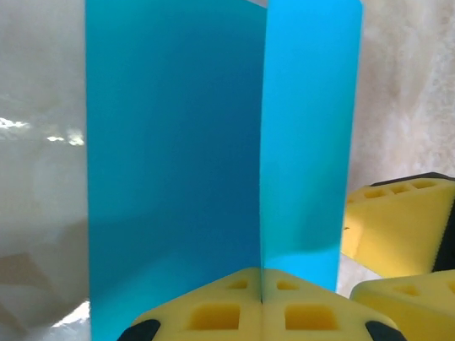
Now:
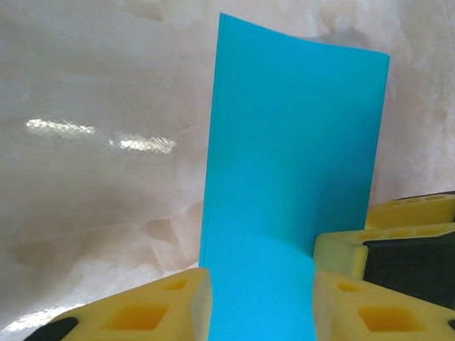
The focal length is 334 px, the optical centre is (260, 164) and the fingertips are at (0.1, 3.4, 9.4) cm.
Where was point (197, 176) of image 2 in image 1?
[72, 183]
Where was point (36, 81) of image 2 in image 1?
out of view
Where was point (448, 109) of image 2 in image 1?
[401, 84]
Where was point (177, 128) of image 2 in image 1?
[24, 112]
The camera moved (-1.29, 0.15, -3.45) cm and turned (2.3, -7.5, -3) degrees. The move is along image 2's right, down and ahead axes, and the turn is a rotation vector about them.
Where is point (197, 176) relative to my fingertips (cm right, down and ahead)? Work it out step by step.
Same point in image 1: (72, 183)
Lens distortion: small
Without the rotation = (72, 183) rotated by (-2.3, 7.5, 3) degrees = (125, 187)
Shift in x = 125 - 197 = -72 px
Pixels from centre = 125 - 260 = -135 px
Depth = (focal length × move right - pixels from centre × move ahead) / shift = (334 × (-1.29) - (-135) × (-3.45)) / (-72) = (-430.86 - 465.75) / (-72) = -896.61 / (-72) = 12.5 cm
Right of the camera = (x - centre x) × depth / focal length = (197 - 260) × 12.5 / 334 = -2.4 cm
Down from the camera = (y - centre y) × depth / focal length = (176 - 164) × 12.5 / 334 = 0.4 cm
From the fingertips = (right, down, depth) - fingertips = (-2.4, 0.4, 12.5) - (0.1, 3.4, 9.4) = (-2.5, -3.0, 3.1) cm
Is that point where the fingertips would close? no
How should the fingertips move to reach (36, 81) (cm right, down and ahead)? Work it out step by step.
Same point in image 1: out of view, so can't triangulate
Depth ≈ 8.4 cm
Right of the camera = (x - centre x) × depth / focal length = (36 - 260) × 8.4 / 334 = -5.6 cm
Down from the camera = (y - centre y) × depth / focal length = (81 - 164) × 8.4 / 334 = -2.1 cm
From the fingertips = (right, down, depth) - fingertips = (-5.6, -2.1, 8.4) - (0.1, 3.4, 9.4) = (-5.7, -5.5, -1.0) cm
Is that point where the fingertips would close? no
